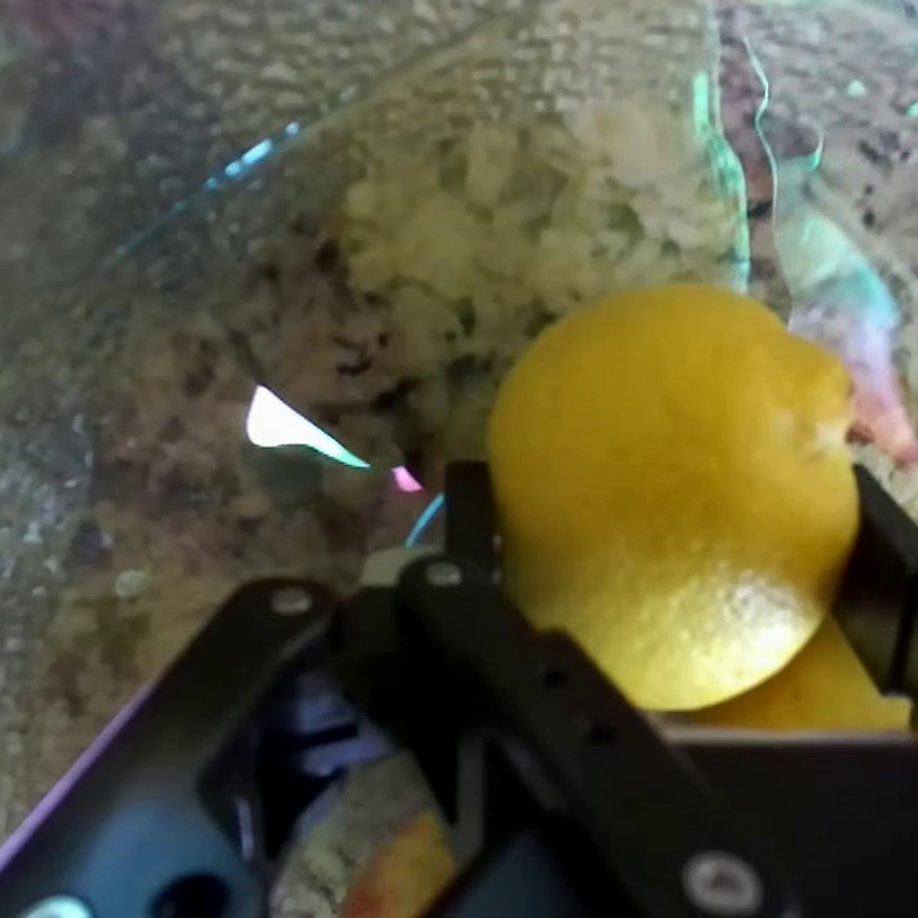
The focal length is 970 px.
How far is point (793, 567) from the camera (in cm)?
13.9
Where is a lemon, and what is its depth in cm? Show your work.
Location: (672, 415)
Edge pixels: (661, 286), (686, 709)
Size in the image = sqrt((686 - 661)**2 + (709 - 286)**2) = 424 px
Actual size ~ 6.5 cm
Depth = focal length * actual size / size in the image = 970 * 6.5 / 424 = 14.9 cm
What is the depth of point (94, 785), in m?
0.087
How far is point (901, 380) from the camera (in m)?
0.203
